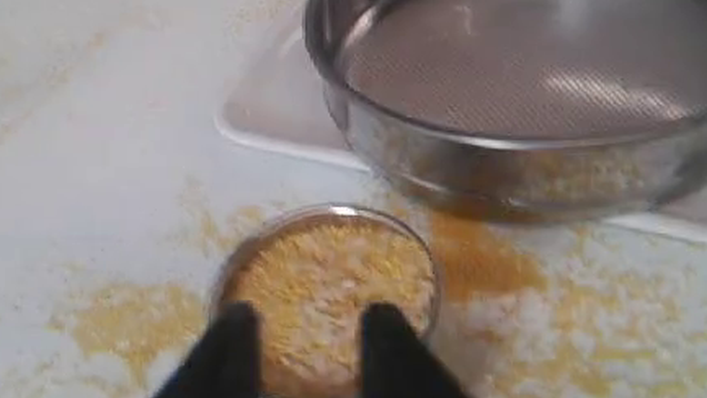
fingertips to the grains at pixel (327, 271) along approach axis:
4 inches
